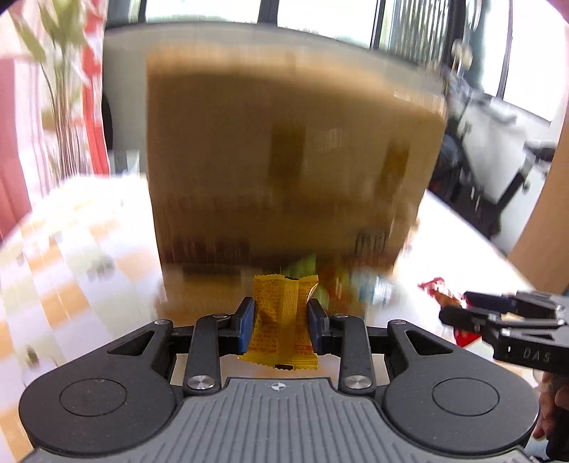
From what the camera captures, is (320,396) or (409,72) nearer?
(320,396)

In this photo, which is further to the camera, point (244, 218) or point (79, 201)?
point (79, 201)

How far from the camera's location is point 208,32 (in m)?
1.028

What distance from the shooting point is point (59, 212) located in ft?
1.119

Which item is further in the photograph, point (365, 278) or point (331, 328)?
point (365, 278)

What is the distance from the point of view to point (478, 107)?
1.183m

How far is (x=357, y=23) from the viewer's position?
1243 mm

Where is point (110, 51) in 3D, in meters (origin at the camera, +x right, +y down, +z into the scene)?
(-0.895, -1.004, 0.921)

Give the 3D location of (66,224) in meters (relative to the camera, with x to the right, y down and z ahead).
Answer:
(-0.333, -0.026, 0.319)

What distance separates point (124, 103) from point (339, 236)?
142.6 centimetres

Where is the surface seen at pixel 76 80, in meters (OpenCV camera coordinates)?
(-0.513, -0.408, 0.431)

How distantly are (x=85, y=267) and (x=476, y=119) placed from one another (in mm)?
2018

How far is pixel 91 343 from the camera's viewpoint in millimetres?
184

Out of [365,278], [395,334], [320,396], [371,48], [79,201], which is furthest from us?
[371,48]

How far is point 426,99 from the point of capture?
20.1 cm

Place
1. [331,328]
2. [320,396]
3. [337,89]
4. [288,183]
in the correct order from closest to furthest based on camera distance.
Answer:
[320,396] < [331,328] < [337,89] < [288,183]

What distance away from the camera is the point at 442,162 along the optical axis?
1.354 metres

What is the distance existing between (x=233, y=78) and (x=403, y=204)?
214 millimetres

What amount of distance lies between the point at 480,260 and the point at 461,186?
46.89 inches

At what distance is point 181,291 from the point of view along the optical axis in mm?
233

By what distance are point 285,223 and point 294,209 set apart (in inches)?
0.69

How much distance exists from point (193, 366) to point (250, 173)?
0.589 feet

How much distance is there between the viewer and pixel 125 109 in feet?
3.716
